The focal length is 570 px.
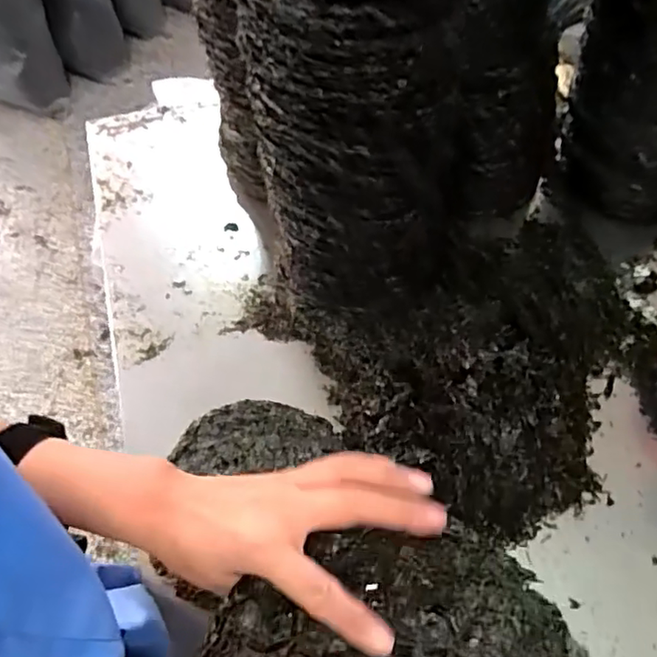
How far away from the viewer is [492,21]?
68.4cm

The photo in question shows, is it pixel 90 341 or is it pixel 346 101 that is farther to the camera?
pixel 90 341

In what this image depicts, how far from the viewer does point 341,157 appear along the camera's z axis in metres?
0.557

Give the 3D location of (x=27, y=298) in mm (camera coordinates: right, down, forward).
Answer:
(-899, -74, 1903)

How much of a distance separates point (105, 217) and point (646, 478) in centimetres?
82.7

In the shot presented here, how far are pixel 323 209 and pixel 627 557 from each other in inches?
19.19

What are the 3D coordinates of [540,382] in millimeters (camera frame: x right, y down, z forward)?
(241, 62, 621)

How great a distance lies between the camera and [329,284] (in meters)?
0.745

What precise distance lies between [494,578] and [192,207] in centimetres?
76.4

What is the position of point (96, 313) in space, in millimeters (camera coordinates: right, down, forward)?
(-671, -30, 1812)

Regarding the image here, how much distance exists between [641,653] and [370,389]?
386 millimetres

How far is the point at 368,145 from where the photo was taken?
0.553 m

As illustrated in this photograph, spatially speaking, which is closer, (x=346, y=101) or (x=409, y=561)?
(x=409, y=561)

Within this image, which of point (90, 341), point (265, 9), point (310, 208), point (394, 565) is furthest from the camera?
point (90, 341)

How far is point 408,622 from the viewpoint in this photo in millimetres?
278

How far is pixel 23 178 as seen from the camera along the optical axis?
2.314 metres

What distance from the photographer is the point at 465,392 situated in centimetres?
62.1

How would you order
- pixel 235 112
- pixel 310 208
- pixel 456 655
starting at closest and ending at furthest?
pixel 456 655, pixel 310 208, pixel 235 112

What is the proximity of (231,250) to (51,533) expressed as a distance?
0.616 meters

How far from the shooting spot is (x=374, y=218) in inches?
24.62

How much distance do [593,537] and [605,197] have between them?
497mm

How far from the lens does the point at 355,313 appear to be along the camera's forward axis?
0.757 m

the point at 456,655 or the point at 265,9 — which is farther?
the point at 265,9
